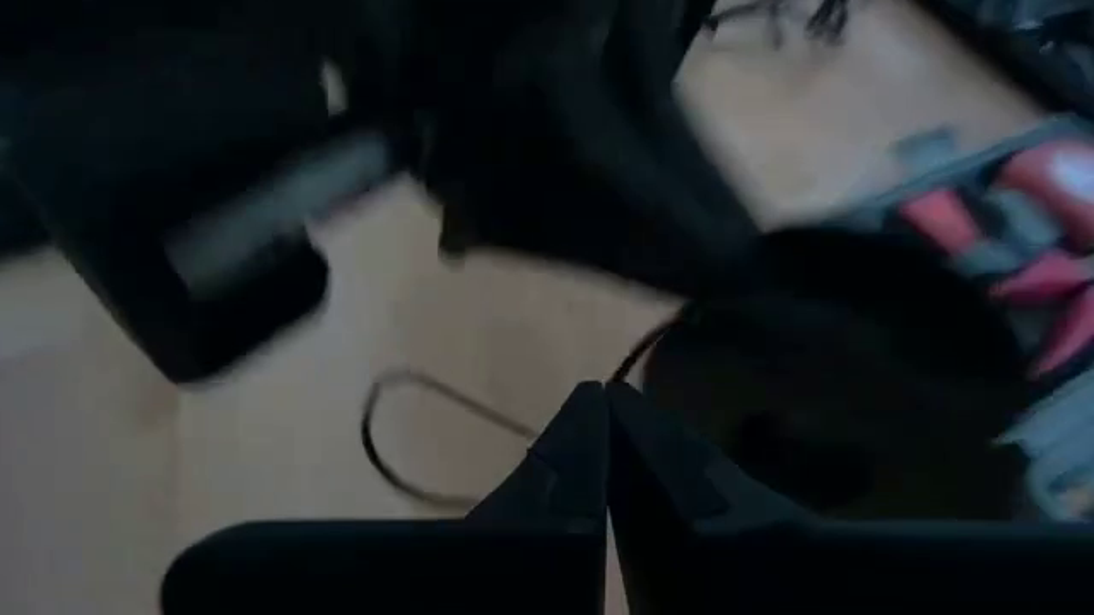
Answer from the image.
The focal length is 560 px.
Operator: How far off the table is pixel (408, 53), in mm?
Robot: 164mm
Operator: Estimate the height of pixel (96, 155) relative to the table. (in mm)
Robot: 179mm
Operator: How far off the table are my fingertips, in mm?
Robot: 123mm
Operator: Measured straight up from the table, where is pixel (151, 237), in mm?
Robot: 168mm
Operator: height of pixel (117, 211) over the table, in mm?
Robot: 174mm
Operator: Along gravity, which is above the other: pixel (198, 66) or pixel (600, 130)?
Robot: pixel (198, 66)
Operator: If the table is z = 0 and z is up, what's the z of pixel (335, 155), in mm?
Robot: 155mm
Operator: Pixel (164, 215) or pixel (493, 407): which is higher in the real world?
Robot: pixel (164, 215)
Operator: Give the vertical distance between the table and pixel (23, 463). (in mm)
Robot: 0mm
